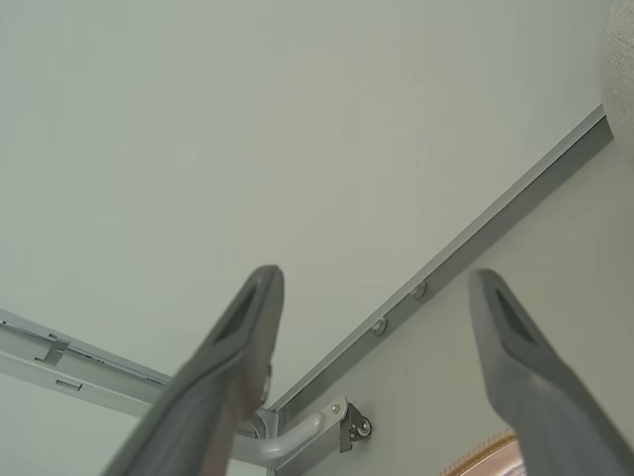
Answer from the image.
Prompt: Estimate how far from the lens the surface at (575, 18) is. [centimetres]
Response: 55.1 centimetres

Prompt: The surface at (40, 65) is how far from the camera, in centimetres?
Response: 56.3 centimetres

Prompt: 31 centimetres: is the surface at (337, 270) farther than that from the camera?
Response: yes

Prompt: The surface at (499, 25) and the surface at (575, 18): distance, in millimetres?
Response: 97 millimetres

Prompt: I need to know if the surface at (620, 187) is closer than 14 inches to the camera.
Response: no

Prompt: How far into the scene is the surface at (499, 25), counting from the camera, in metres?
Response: 0.556 metres

